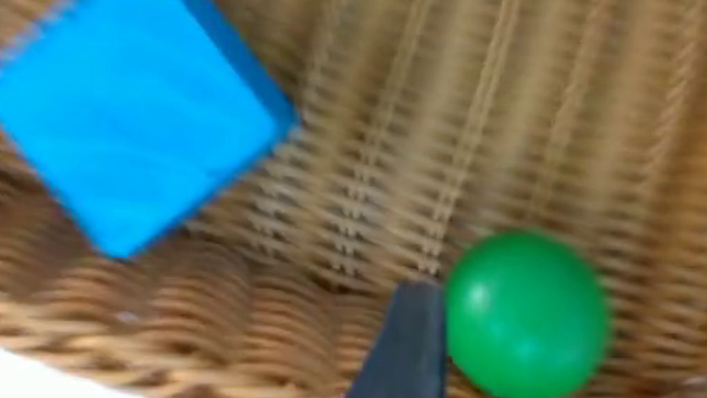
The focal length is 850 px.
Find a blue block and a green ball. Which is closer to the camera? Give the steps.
Blue block: pixel (135, 100), depth: about 19.6 cm
Green ball: pixel (527, 303), depth: about 22.4 cm
Compare the depths: 19.6 < 22.4
Closer: blue block
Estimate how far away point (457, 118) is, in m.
0.253
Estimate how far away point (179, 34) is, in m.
0.196
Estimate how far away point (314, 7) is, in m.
0.252
